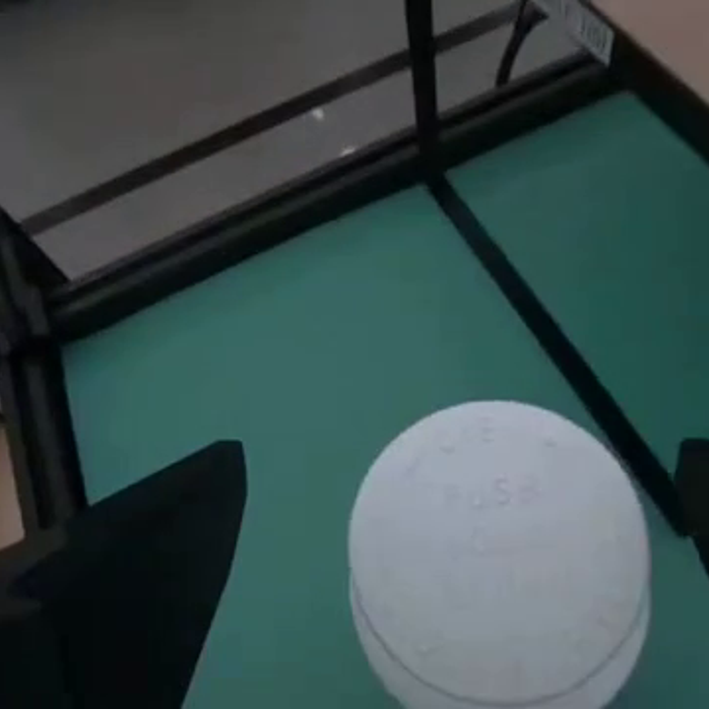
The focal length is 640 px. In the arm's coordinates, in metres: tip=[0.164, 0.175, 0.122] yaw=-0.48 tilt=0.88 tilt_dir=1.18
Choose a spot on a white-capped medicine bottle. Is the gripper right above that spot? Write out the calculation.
White-capped medicine bottle: at (501, 546)
Where the gripper would land: (464, 472)
Error right in the picture ~ 0.006 m
Error up in the picture ~ -0.013 m
Picture right, in the arm's axes = (cos(yaw), sin(yaw)) = (cos(-0.48), sin(-0.48)) = (0.887, -0.462)
Picture up, in the arm's axes = (-sin(yaw), cos(yaw)) = (0.462, 0.887)
Move = error right * picture right + error up * picture up = 0.006 * (0.887, -0.462) + (-0.013) * (0.462, 0.887) = (-0.001, -0.014) m
New position = tip + move = (0.164, 0.175) + (-0.001, -0.014) = (0.163, 0.161) m
Distance to move = sqrt((-0.001)**2 + (-0.014)**2) = 0.014 m
Lined up (within 0.02 m)? 0.014 < 0.02, so yes
